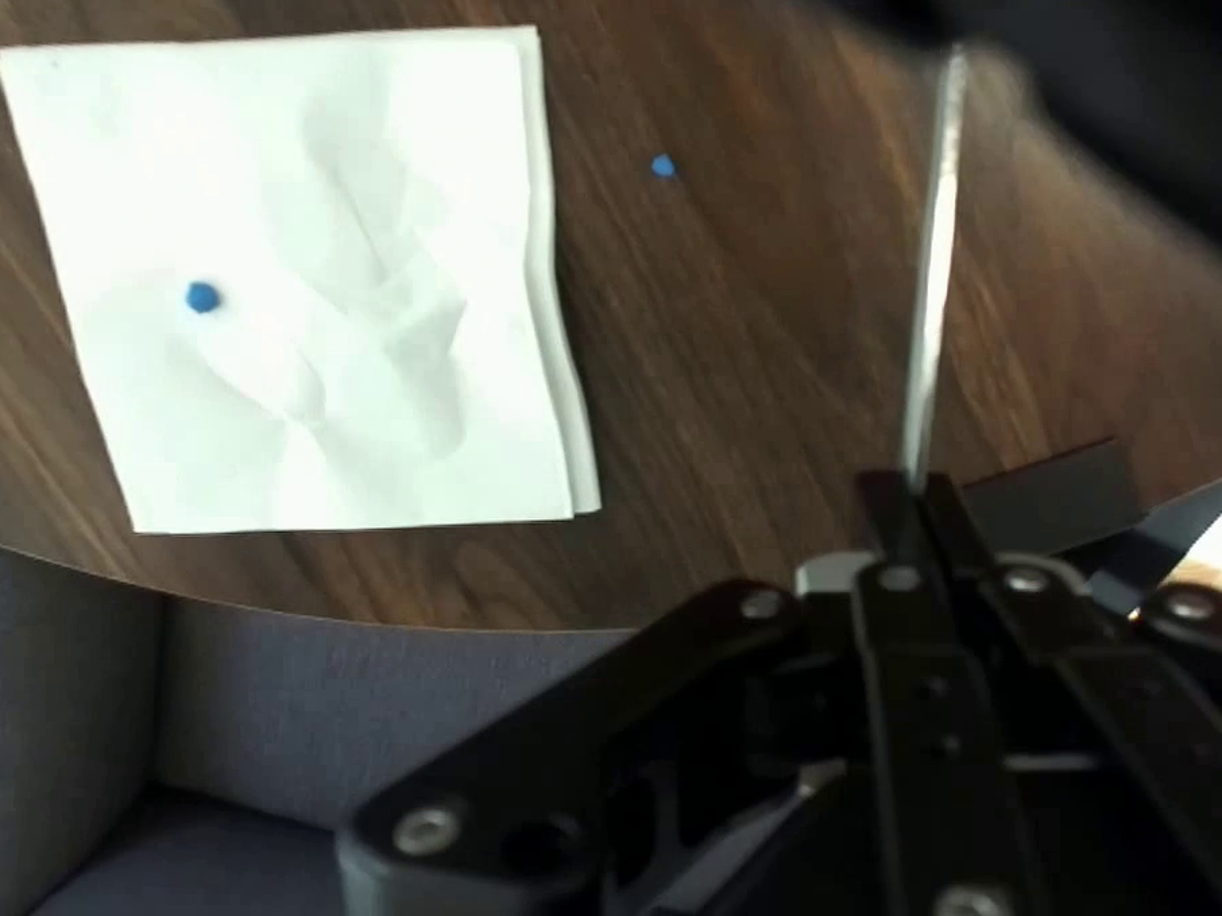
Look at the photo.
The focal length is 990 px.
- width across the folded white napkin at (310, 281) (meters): 0.121
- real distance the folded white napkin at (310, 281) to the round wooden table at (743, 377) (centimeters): 10.6
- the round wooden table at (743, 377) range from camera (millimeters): 247
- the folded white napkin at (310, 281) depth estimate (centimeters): 23.6
